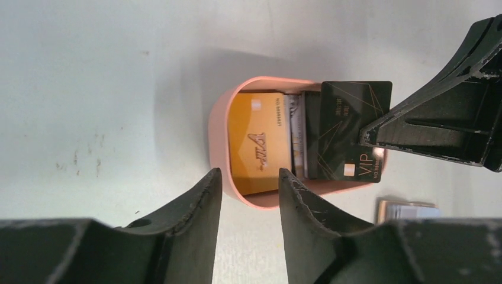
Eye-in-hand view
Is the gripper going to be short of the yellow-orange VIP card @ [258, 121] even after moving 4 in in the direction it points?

No

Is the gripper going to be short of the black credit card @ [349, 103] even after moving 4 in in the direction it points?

No

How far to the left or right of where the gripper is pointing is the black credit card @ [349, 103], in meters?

0.081 m right or so.

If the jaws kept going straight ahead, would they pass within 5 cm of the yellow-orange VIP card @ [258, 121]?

Yes

